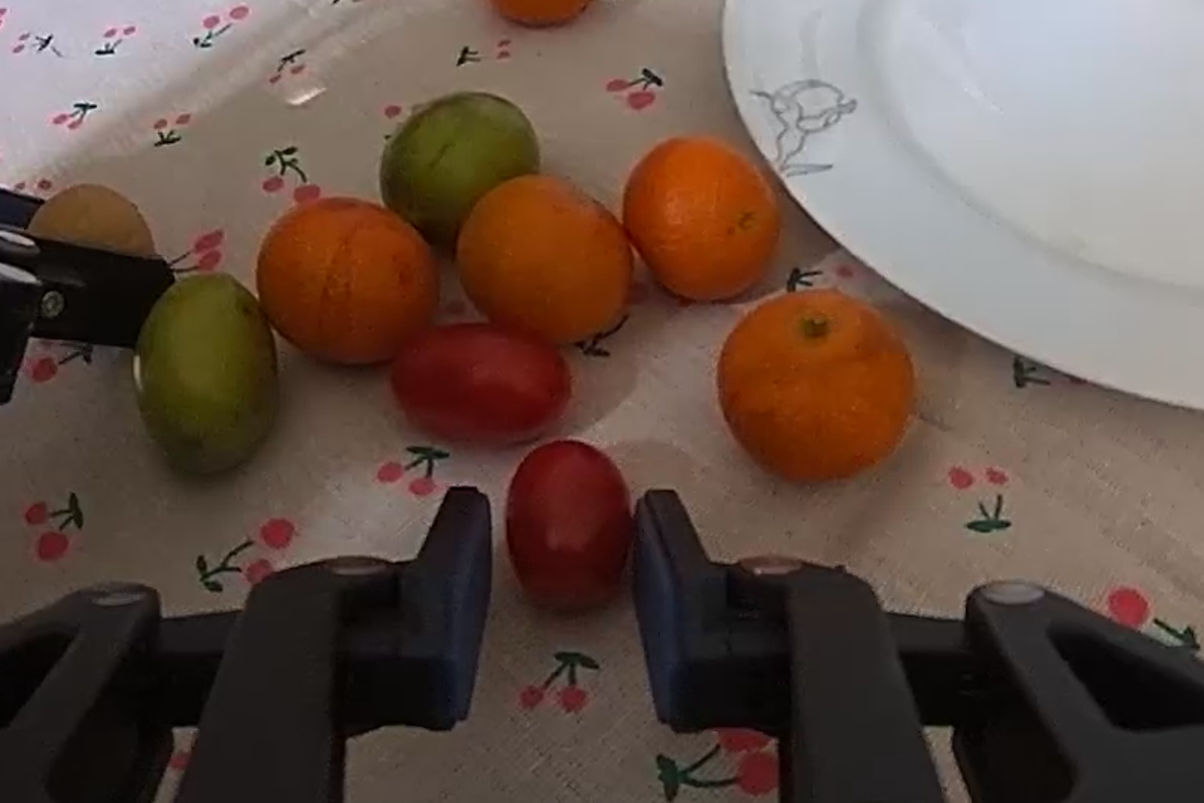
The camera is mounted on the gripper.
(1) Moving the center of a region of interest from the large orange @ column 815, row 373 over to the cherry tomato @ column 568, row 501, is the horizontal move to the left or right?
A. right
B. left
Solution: B
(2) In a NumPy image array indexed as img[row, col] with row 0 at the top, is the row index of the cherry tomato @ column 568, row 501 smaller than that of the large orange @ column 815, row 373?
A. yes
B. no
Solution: B
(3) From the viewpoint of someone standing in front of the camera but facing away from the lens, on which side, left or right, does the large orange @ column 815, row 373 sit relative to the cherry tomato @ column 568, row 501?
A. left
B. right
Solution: B
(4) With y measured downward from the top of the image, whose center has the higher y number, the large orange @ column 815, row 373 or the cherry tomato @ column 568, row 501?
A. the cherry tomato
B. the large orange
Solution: A
